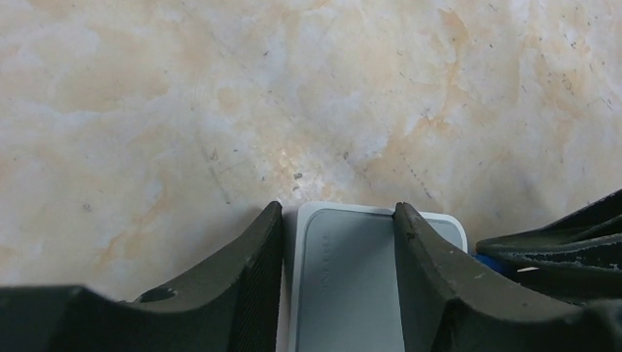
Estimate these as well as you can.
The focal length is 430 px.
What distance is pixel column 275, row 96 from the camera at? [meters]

0.164

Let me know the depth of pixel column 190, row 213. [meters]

0.148

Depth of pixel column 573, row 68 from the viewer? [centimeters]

23.0

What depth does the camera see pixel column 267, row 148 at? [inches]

6.3

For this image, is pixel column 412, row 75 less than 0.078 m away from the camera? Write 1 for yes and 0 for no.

0

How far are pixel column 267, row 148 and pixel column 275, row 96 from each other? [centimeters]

2.1

